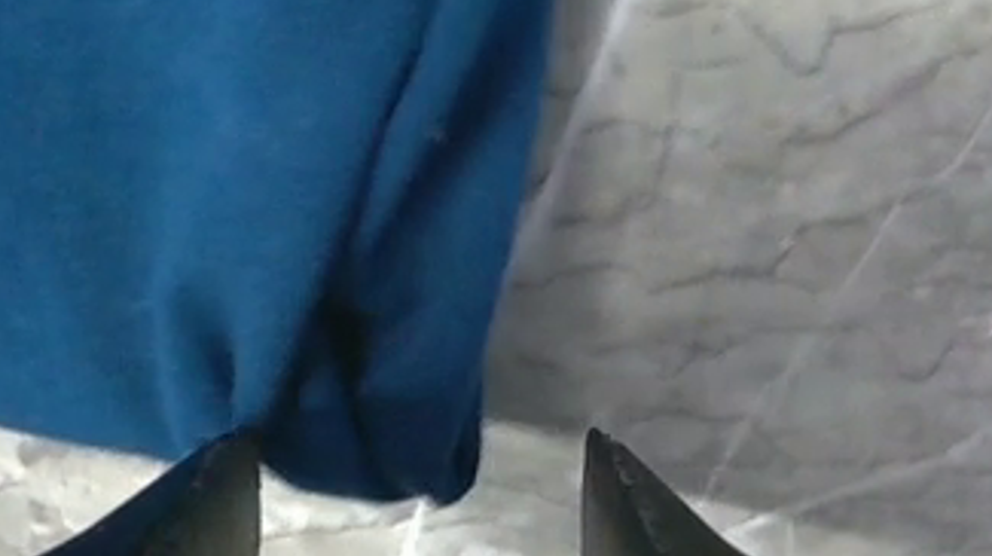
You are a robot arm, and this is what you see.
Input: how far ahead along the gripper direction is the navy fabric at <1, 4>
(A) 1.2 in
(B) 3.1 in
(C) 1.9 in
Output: (A)
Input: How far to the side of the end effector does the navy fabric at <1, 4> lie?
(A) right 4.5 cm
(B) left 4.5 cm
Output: (B)
